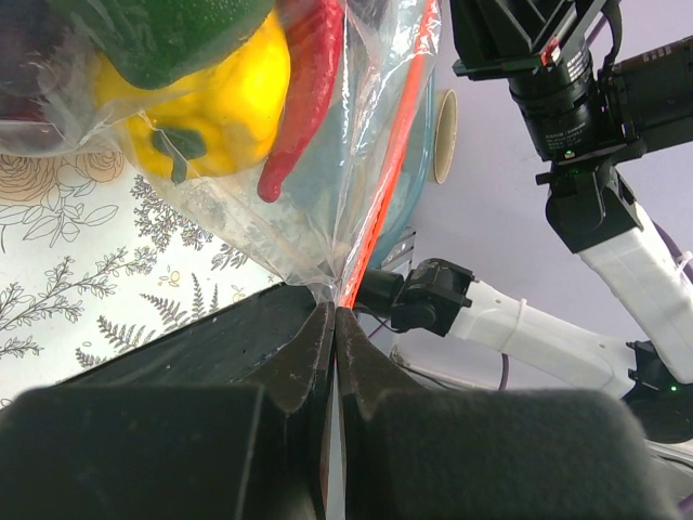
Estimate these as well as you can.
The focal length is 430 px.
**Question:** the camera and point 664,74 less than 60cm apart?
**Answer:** yes

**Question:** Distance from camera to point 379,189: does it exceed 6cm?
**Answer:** yes

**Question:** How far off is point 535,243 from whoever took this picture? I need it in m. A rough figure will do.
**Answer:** 0.73m from the camera.

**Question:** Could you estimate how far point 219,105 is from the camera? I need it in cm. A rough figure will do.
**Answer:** It's about 14cm away.

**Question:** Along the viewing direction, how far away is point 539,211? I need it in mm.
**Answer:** About 717mm from the camera.

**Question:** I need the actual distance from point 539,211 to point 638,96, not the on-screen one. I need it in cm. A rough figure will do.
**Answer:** The distance is about 43cm.

